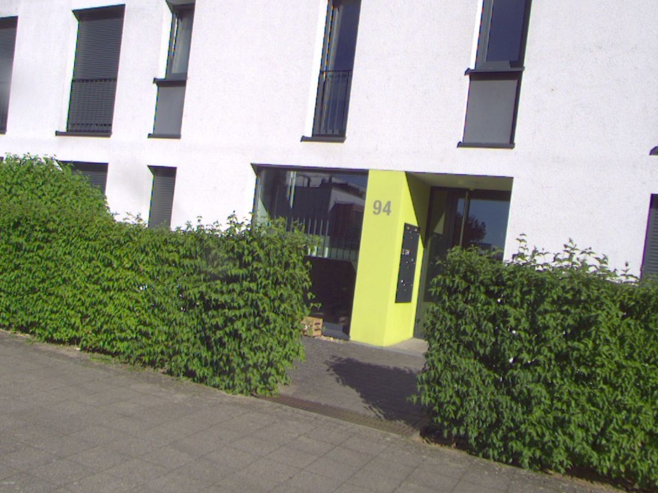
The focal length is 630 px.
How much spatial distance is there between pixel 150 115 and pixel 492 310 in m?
8.12

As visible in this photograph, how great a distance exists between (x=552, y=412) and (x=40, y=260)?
17.9ft

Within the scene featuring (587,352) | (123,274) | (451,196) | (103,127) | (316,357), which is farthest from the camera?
(103,127)

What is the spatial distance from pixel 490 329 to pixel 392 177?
449cm

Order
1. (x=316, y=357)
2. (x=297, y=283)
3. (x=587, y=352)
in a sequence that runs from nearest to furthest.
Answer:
(x=587, y=352), (x=297, y=283), (x=316, y=357)

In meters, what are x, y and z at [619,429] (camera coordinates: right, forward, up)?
(2.01, 4.45, -1.23)

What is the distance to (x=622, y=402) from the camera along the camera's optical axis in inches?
175

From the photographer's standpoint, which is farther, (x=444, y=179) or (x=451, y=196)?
(x=451, y=196)

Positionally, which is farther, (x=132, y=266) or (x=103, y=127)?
(x=103, y=127)

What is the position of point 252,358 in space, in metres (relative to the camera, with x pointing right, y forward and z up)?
(-0.69, 5.56, -0.98)

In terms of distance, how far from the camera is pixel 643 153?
7768mm

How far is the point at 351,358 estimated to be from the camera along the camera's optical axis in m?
7.89

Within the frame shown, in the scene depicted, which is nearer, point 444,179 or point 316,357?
point 316,357

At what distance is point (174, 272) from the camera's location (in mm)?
6060

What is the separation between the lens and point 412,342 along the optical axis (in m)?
9.89

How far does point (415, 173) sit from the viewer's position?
892cm

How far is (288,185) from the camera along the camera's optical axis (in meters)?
11.5

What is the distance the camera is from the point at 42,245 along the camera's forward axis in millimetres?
6885

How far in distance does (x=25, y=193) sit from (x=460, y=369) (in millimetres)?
6687

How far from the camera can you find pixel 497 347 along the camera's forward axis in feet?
15.9

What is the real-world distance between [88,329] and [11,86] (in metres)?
8.28

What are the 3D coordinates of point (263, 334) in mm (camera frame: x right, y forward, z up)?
(-597, 5604, -766)

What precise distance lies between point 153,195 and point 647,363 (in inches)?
348
